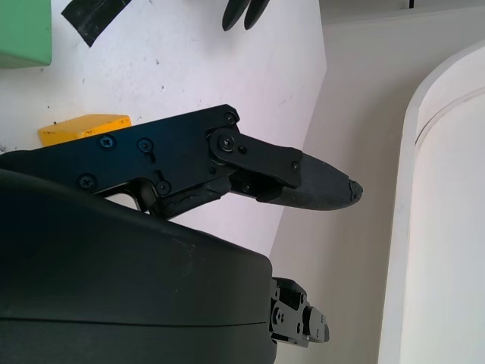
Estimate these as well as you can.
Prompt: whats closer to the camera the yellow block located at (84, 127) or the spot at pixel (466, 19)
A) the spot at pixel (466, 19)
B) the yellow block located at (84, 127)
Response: B)

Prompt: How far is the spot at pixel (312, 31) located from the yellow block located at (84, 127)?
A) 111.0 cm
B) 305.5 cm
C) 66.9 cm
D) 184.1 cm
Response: C)

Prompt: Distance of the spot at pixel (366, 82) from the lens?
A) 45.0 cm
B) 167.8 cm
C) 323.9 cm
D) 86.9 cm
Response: D)

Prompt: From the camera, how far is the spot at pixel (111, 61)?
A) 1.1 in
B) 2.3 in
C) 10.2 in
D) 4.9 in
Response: C)

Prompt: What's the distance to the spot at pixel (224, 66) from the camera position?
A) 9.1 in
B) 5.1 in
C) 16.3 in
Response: C)

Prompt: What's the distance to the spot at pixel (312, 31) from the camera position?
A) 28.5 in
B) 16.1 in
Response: A)

